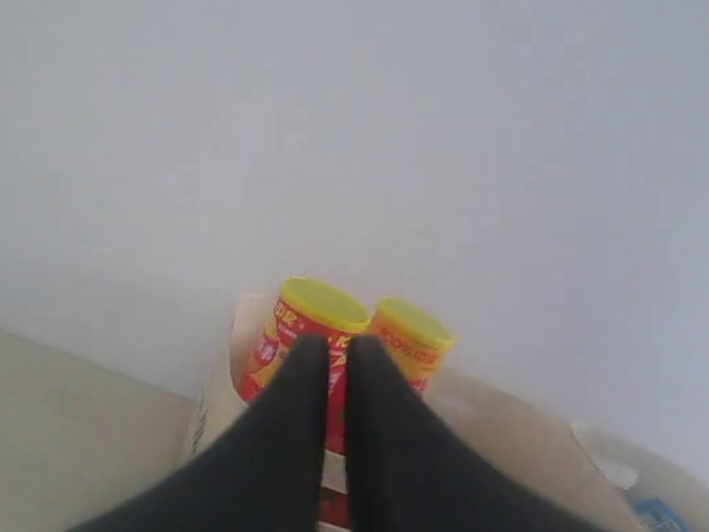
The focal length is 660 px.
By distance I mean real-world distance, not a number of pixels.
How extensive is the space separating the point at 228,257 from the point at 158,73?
17.9 centimetres

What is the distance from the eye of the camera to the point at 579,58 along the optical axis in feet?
1.938

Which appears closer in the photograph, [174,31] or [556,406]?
[174,31]

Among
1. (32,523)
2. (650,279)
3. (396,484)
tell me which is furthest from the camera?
(650,279)

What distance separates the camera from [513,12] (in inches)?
22.49

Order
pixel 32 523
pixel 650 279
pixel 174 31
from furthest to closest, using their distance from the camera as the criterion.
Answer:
pixel 650 279 → pixel 174 31 → pixel 32 523

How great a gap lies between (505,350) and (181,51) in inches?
16.98

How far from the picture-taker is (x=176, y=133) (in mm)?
586

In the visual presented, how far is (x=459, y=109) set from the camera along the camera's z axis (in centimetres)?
59.8

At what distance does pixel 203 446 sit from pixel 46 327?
0.262 m

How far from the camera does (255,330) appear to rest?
0.627 metres

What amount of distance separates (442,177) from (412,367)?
0.649ft

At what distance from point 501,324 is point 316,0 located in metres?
0.364

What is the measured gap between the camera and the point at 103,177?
0.593 metres

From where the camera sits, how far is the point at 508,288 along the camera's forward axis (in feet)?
2.196

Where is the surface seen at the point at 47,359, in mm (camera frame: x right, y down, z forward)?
(-287, 87, 624)

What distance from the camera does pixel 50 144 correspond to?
57.9cm

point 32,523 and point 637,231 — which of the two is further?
point 637,231

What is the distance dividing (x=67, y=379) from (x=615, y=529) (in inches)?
19.13

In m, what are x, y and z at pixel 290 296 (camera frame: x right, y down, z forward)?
(-0.044, 0.021, 0.456)

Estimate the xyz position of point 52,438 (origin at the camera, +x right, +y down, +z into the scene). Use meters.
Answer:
(-0.238, 0.136, 0.531)

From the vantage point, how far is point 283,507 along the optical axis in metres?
0.063

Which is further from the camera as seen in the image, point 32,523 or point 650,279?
point 650,279
